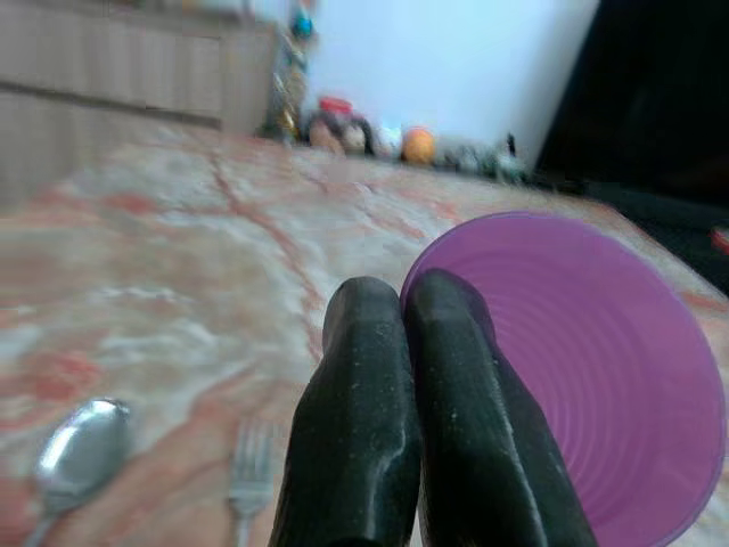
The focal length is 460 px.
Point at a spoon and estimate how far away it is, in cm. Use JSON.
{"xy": [80, 450], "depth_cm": 24.1}
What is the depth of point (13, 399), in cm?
27.7
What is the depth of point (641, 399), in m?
0.12
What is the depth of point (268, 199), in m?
0.61
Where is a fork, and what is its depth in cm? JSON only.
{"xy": [247, 457], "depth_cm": 27.3}
